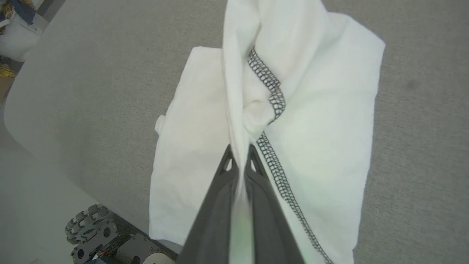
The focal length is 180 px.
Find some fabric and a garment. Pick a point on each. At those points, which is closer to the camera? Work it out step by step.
Fabric: pixel (90, 96), depth ≈ 29.4 cm
Garment: pixel (284, 54), depth ≈ 11.8 cm
Depths: 11.8 < 29.4
Closer to the camera: garment
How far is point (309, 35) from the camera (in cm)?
12.0
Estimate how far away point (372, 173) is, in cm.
16.0
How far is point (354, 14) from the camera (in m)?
0.20
